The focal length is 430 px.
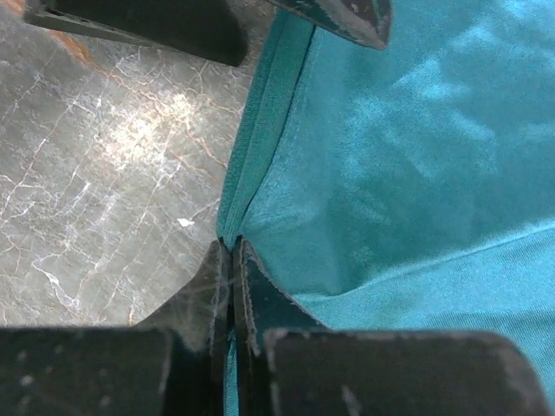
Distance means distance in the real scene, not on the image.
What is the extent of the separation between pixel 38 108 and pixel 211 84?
0.076 m

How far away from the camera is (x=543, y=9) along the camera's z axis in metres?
0.179

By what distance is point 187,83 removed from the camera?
179mm

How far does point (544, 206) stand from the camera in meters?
0.187

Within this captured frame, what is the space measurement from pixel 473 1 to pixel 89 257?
0.193 metres

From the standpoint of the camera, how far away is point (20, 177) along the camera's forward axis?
179 millimetres

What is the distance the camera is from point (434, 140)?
0.185 m

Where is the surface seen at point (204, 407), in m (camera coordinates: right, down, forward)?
(-0.010, 0.027, 0.057)

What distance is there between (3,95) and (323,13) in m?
0.147

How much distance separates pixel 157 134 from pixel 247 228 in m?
0.056

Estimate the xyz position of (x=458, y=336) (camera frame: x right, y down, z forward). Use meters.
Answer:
(0.014, 0.010, 0.035)

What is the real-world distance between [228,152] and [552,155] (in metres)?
0.133

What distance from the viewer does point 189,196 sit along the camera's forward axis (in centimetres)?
18.4

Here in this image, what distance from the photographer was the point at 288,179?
182 millimetres

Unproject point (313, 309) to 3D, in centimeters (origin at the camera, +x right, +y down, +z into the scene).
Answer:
(1.5, 4.4, 18.9)

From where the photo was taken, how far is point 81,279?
18.5cm

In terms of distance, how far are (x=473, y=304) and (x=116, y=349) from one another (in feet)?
0.625

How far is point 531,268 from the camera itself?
7.60 inches
